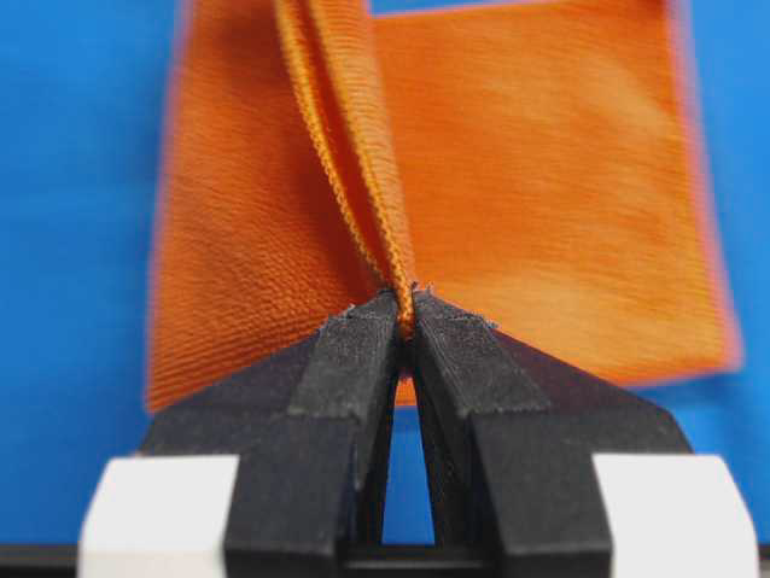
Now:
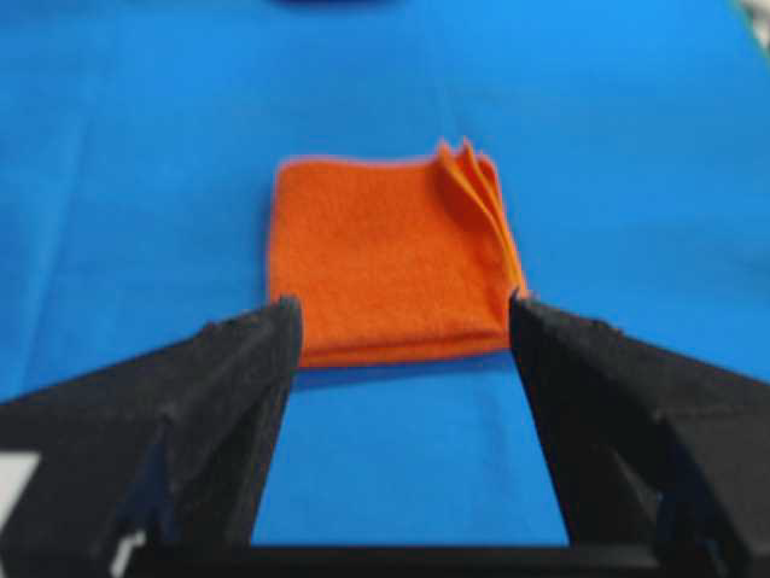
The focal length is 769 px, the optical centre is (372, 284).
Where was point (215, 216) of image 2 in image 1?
[161, 103]
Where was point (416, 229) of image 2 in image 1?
[527, 137]
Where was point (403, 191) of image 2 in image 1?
[499, 51]
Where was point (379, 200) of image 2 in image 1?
[455, 74]
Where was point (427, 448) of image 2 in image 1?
out of view
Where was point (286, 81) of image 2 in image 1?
out of view
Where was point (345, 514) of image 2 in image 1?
out of view
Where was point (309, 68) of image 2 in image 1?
out of view
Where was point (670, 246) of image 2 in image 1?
out of view
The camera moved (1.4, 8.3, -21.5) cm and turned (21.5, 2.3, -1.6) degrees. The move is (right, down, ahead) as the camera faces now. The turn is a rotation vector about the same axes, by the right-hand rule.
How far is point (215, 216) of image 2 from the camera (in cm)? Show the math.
In image 1: (161, 103)
Lens distortion: small
With the camera's turn undone = (161, 103) rotated by (-21.5, -2.3, 1.6) degrees = (132, 389)
Parallax in y = 389 − 216 = 173 px
Pixels from centre = 389 − 284 = 105 px
Depth = (focal length × move down − pixels from centre × move ahead) ÷ parallax = (769 × 8.3 − 105 × (-21.5)) ÷ 173 = (6382.7 − (-2257.5)) ÷ 173 = 8640.2 ÷ 173 = 49.9 cm
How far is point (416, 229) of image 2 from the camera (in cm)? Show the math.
In image 1: (527, 137)
Lens distortion: small
With the camera's turn undone = (527, 137) rotated by (-21.5, -2.3, 1.6) degrees = (495, 433)
Parallax in y = 433 − 229 = 204 px
Pixels from centre = 433 − 284 = 149 px
Depth = (focal length × move down − pixels from centre × move ahead) ÷ parallax = (769 × 8.3 − 149 × (-21.5)) ÷ 204 = (6382.7 − (-3203.5)) ÷ 204 = 9586.2 ÷ 204 = 47.0 cm
